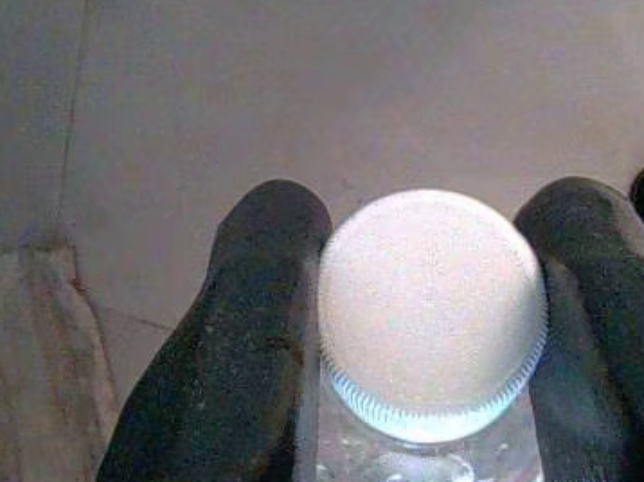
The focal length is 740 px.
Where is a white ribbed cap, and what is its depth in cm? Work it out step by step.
Location: (432, 299)
Endpoints: (432, 191), (432, 441)
Size in pixels = 441 - 191 = 250 px
True size ≈ 2.9 cm
Distance = focal length * true size / size in pixels = 740 * 2.9 / 250 = 8.6 cm
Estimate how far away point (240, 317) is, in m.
0.073
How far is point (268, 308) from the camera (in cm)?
7.5
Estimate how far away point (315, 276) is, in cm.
8.3
